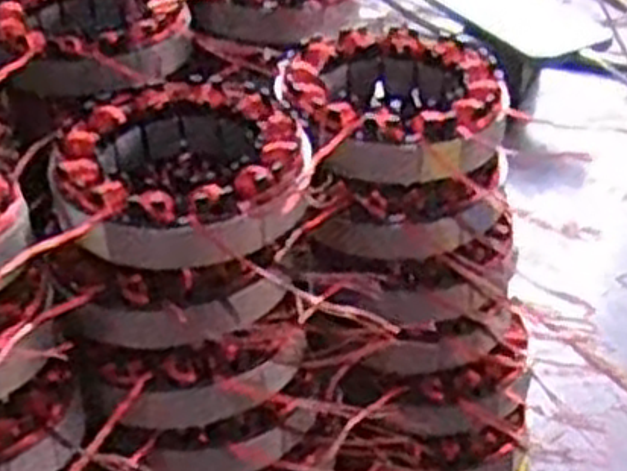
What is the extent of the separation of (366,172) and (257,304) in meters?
0.07

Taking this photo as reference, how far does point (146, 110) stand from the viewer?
422mm

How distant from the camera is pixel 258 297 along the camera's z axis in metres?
0.37

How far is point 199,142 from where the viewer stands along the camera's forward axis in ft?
1.39

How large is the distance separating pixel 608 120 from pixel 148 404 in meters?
0.56

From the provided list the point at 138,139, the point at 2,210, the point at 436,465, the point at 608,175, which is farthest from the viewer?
the point at 608,175

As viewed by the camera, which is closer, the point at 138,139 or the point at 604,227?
the point at 138,139

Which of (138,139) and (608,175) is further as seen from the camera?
(608,175)

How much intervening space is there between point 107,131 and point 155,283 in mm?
61

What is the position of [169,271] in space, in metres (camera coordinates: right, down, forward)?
(-0.049, 0.012, 0.385)

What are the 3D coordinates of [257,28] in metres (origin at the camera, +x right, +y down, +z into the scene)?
(-0.026, -0.095, 0.521)

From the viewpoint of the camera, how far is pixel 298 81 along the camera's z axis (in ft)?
1.43

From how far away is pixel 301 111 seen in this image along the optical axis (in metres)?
0.41

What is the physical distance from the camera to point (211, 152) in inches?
16.69

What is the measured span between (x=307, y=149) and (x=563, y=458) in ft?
0.71

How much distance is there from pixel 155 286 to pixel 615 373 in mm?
292

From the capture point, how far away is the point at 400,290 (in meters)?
0.44

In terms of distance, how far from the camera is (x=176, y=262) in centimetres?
38.1

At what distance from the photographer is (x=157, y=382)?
1.278 feet

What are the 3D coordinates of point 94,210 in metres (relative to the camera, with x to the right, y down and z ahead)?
(-0.071, -0.008, 0.370)

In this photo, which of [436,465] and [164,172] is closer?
[164,172]

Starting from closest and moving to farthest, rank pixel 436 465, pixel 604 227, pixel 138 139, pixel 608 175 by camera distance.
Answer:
pixel 138 139, pixel 436 465, pixel 604 227, pixel 608 175

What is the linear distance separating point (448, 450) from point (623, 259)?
23.6cm
